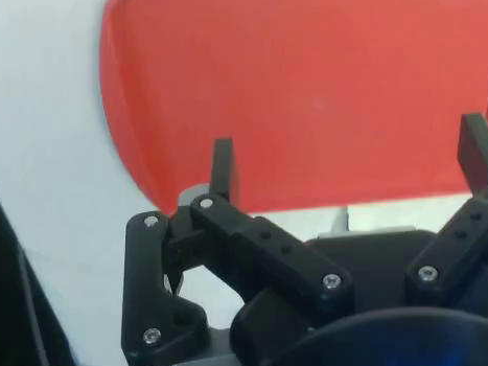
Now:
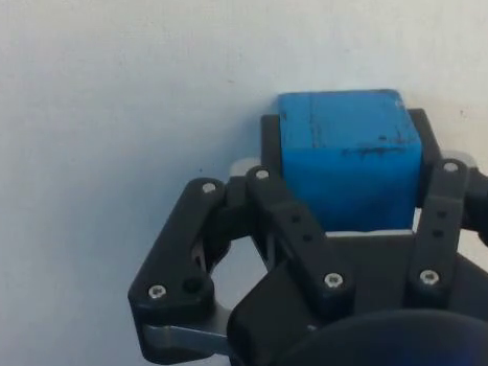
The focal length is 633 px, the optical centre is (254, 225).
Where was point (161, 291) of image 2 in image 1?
moved
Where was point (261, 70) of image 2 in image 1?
out of view
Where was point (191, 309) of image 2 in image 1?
moved
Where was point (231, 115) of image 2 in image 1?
out of view
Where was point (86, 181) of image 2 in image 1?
out of view
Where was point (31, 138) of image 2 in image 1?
out of view
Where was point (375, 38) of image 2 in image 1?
out of view
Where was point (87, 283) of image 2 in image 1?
out of view
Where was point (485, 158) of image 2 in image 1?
out of view
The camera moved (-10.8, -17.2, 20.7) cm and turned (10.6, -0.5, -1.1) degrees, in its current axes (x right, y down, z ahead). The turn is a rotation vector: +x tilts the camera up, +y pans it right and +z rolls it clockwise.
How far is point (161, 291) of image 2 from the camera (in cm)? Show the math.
Same point in image 1: it moved, so can't triangulate
Depth by eye ≈ 15.6 cm
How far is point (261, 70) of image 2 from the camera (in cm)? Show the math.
Same point in image 1: out of view, so can't triangulate
Depth by eye ≈ 25.9 cm
